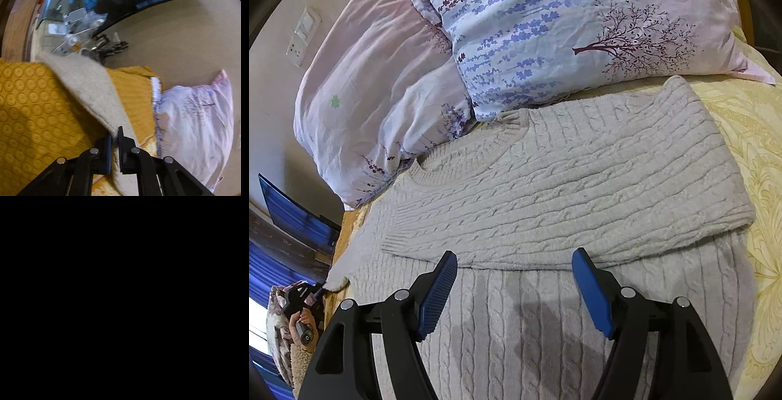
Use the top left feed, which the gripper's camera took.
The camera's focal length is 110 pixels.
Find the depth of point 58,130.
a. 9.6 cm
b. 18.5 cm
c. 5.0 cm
a. 9.6 cm
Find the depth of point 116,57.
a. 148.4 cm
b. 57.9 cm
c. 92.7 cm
b. 57.9 cm
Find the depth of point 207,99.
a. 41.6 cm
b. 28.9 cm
b. 28.9 cm
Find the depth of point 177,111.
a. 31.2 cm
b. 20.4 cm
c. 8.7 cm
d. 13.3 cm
a. 31.2 cm
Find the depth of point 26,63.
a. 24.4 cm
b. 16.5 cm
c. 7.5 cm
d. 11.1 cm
c. 7.5 cm
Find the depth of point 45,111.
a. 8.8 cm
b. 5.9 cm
a. 8.8 cm
